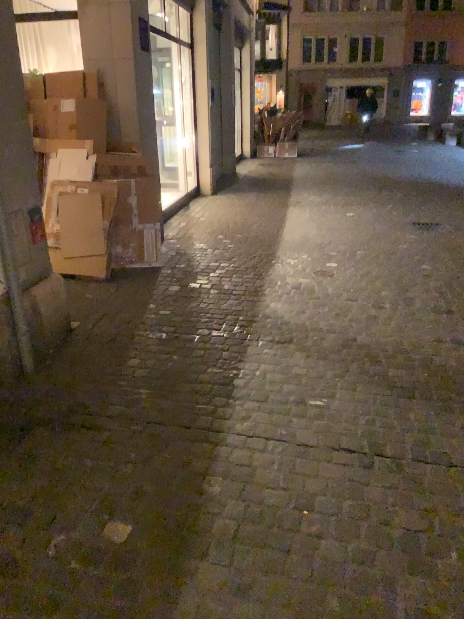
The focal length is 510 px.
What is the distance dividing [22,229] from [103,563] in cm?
186

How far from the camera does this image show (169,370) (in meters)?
2.89

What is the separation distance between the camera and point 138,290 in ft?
13.6

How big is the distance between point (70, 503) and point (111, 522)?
0.20 m

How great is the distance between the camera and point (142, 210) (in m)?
4.82

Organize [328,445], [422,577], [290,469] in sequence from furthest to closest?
[328,445]
[290,469]
[422,577]

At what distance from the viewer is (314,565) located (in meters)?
1.65

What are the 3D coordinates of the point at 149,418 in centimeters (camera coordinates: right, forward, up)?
(-39, 244, -55)

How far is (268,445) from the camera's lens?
2.25 meters

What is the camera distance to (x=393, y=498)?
1.94 meters

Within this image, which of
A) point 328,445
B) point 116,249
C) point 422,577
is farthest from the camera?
point 116,249

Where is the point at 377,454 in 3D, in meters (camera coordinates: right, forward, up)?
(0.62, 2.19, -0.65)

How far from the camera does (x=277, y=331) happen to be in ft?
11.1

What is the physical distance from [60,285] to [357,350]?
190cm

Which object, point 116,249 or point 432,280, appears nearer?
point 432,280

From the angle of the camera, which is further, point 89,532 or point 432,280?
point 432,280

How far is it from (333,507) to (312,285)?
251 cm

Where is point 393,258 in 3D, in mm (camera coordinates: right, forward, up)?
(1565, 4934, 422)

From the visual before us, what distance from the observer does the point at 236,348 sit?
3143 millimetres

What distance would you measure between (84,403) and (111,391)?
0.16m

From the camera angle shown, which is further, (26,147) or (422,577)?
(26,147)

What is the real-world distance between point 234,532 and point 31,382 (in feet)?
4.89

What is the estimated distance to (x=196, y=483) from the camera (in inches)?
79.4
